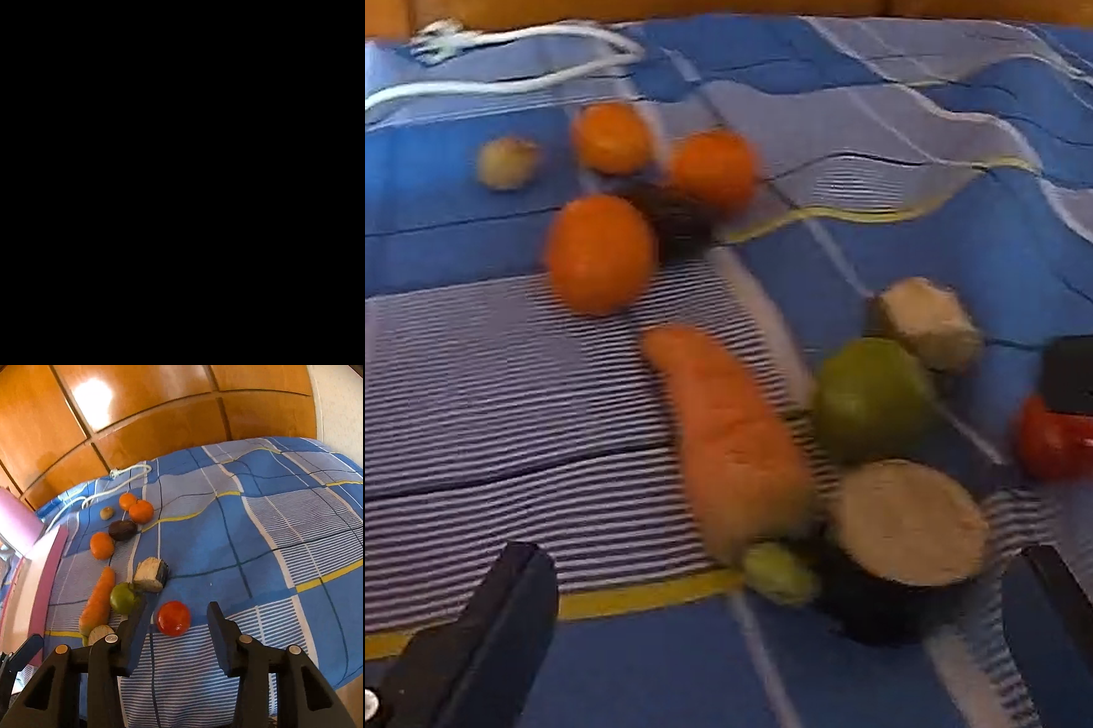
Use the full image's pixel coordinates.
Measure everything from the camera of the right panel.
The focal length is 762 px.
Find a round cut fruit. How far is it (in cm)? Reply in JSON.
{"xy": [908, 538], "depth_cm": 15.0}
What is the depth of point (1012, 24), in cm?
59.4
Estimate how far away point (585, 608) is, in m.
0.158
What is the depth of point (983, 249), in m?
0.288
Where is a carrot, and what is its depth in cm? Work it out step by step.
Pixel: (729, 444)
Opposite edges: (677, 450), (782, 416)
Apparent size = √((782 − 677)² + (450 − 416)²) = 110 px
Actual size ≈ 2.6 cm
Distance from the camera = focal length × actual size ÷ apparent size = 762 × 2.6 ÷ 110 = 18.0 cm
